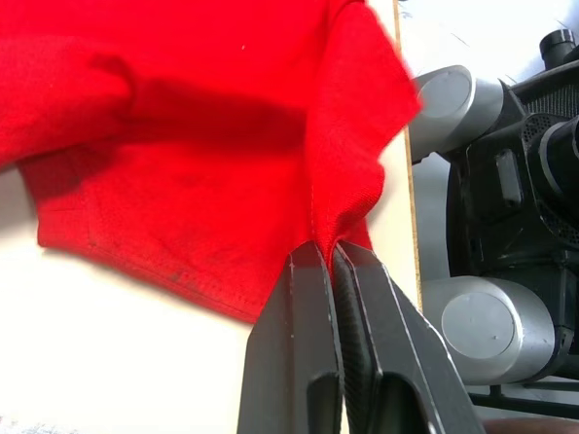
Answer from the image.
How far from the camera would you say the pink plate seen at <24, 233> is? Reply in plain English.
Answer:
This image doesn't seem to have a pink plate in it.
At which pixel can you see the fabric, and how far away, in meters?
Answer:
<346, 165>, 0.100 m
